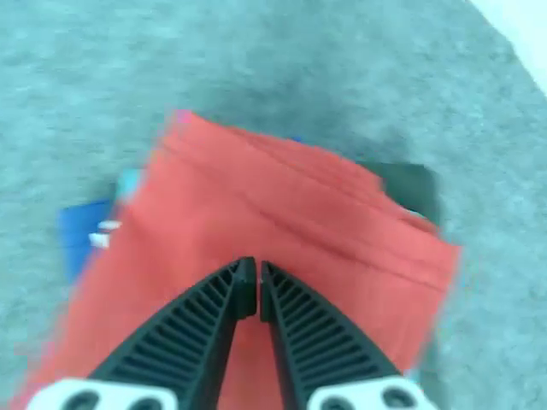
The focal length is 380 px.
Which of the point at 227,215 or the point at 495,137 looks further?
the point at 495,137

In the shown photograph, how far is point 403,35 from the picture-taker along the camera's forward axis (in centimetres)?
25.8

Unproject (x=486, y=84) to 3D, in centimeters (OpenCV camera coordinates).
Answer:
(13.8, -8.1, 26.0)

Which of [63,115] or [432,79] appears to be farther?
[432,79]

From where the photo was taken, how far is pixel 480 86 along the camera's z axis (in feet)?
0.85

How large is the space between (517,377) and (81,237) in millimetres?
258

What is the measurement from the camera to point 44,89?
22.3 centimetres

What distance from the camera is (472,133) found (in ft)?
0.84

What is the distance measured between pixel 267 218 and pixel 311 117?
0.360 feet

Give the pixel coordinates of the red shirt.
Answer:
(282, 209)

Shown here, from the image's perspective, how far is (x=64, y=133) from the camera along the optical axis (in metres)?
0.22

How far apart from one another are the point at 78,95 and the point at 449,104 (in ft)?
0.76

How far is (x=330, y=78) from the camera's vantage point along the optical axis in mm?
247

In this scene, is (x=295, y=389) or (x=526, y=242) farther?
(x=526, y=242)

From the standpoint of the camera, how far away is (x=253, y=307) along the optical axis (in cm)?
12.7

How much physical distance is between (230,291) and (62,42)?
20.3 centimetres

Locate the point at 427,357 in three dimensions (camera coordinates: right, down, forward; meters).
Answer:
(0.086, 0.090, 0.228)

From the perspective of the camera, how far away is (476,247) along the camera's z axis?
9.58 inches
